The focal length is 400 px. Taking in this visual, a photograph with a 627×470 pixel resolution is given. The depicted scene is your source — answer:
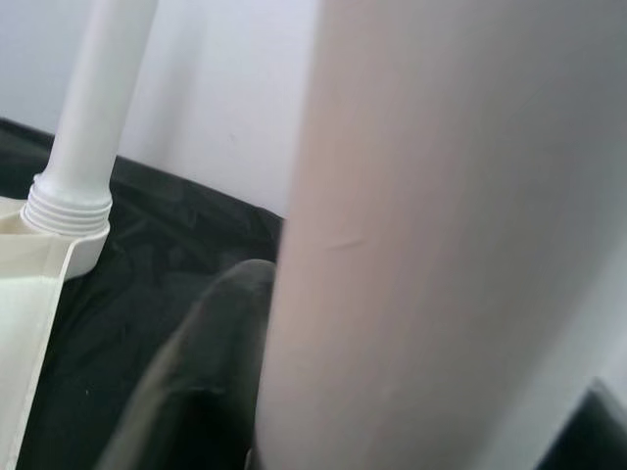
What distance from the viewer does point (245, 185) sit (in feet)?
1.426

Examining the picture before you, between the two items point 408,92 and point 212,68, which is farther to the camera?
point 212,68

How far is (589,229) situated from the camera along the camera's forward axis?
0.052 metres

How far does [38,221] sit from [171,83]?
188 mm

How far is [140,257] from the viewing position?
31.3cm

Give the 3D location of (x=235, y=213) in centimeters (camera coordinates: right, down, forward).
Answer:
(-8.2, -1.6, 42.3)

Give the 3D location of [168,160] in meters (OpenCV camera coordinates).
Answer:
(-0.149, -0.072, 0.408)

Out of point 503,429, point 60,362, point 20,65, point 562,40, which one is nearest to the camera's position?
point 562,40

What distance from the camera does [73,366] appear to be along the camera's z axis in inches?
7.90

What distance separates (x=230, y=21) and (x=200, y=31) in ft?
0.099

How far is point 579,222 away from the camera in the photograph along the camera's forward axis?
5.2 cm

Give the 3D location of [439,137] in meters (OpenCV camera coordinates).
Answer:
(0.016, -0.012, 0.051)

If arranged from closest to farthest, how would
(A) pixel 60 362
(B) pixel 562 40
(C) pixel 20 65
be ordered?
(B) pixel 562 40 < (A) pixel 60 362 < (C) pixel 20 65

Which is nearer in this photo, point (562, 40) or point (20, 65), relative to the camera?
point (562, 40)

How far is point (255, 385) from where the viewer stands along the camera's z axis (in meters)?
0.063

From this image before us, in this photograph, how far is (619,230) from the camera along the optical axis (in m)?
0.052

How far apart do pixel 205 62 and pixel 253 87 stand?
0.051 m

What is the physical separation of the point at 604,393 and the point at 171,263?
305 mm

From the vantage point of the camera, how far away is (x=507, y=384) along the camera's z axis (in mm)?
62

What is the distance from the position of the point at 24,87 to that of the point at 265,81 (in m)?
0.220

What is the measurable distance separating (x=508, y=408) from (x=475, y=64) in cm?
5.4

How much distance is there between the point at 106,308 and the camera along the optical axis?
0.817 ft

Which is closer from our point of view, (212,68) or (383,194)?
(383,194)
